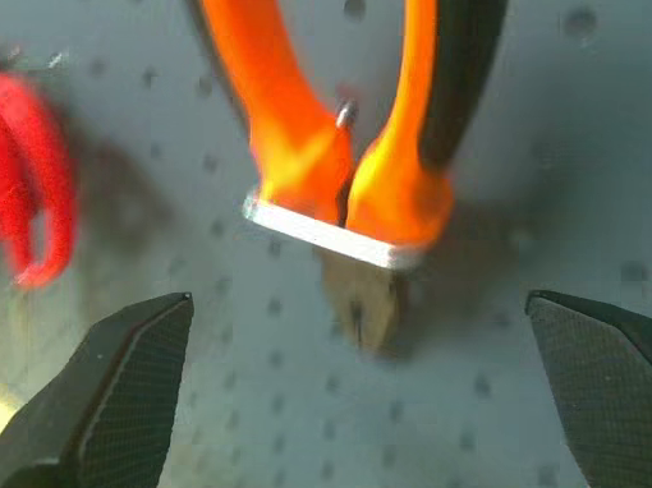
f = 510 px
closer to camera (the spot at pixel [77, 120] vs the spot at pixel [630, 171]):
The spot at pixel [630, 171]
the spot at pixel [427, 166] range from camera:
4.0 inches
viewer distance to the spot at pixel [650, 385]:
2.7 inches
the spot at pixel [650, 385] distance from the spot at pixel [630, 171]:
2.3 inches
